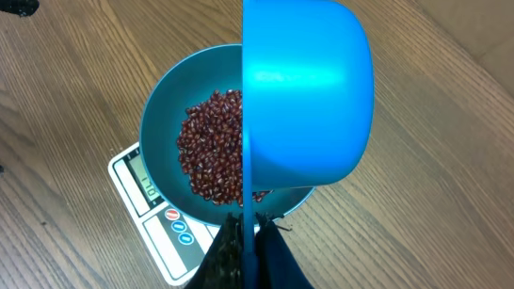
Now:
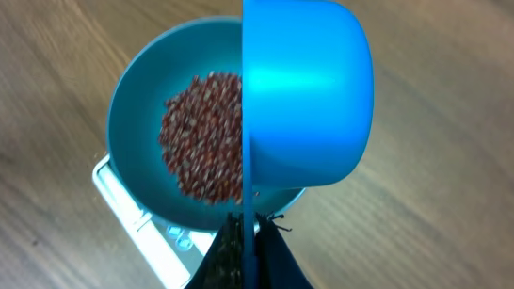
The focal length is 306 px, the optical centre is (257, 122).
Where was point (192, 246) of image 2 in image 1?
[194, 241]
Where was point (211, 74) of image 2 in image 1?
[229, 91]
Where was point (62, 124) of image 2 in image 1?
[84, 117]
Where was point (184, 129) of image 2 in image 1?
[201, 135]
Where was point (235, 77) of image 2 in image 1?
hidden
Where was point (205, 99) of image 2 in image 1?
[223, 112]
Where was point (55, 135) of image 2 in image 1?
[76, 125]
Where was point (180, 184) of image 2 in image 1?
[192, 183]
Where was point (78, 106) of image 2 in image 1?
[101, 102]
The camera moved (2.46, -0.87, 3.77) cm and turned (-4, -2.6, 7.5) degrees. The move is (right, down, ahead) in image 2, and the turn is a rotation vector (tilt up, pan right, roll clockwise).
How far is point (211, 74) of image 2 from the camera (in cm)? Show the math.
Same point in image 1: (229, 91)
Lens distortion: small
Without the rotation = (229, 91) rotated by (4, 2.6, -7.5) degrees = (238, 72)
Parallax in x = 238 - 211 = 27 px
Pixels from centre = 238 - 257 = -19 px
Depth = (focal length · move right - pixels from centre · move ahead) / parallax = (306 · 2.46 - (-19) · 3.77) / 27 = (752.76 - (-71.63)) / 27 = 824.39 / 27 = 30.5 cm
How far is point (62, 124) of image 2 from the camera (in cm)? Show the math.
Same point in image 1: (84, 117)
Lens distortion: small
Without the rotation = (84, 117) rotated by (4, 2.6, -7.5) degrees = (101, 117)
Parallax in x = 101 - 62 = 39 px
Pixels from centre = 101 - 257 = -156 px
Depth = (focal length · move right - pixels from centre · move ahead) / parallax = (306 · 2.46 - (-156) · 3.77) / 39 = (752.76 - (-588.12)) / 39 = 1340.88 / 39 = 34.4 cm
